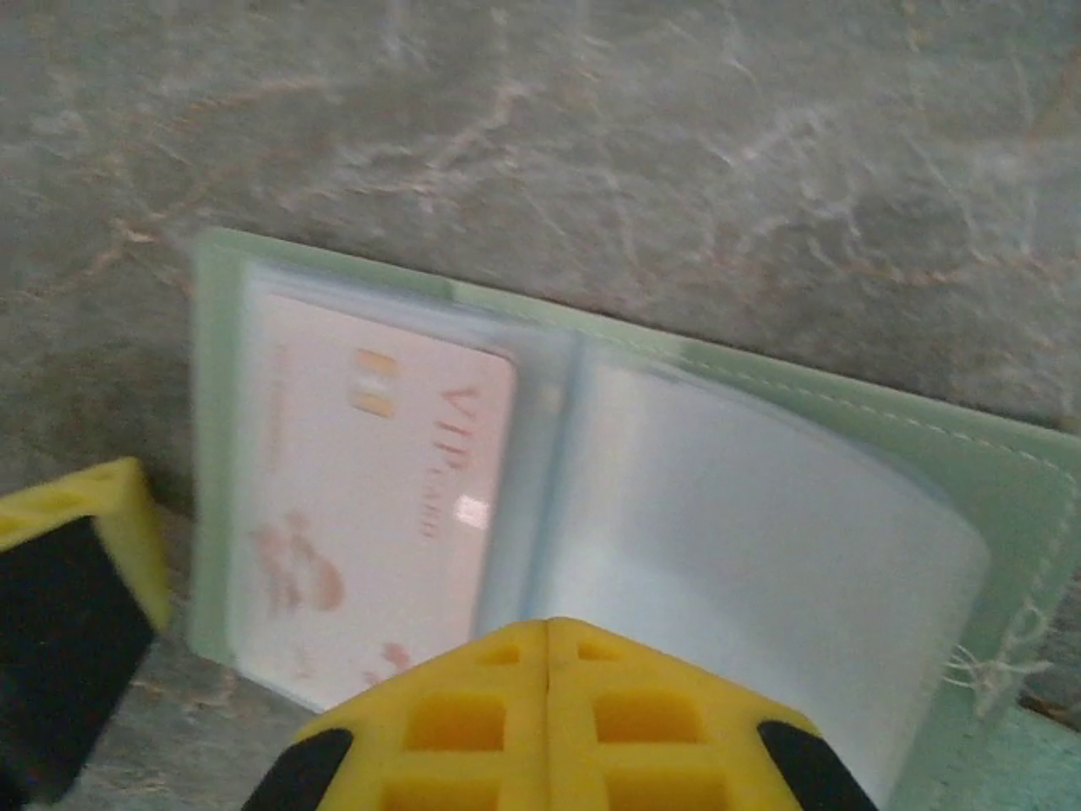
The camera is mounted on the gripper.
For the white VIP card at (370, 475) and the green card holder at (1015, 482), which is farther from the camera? white VIP card
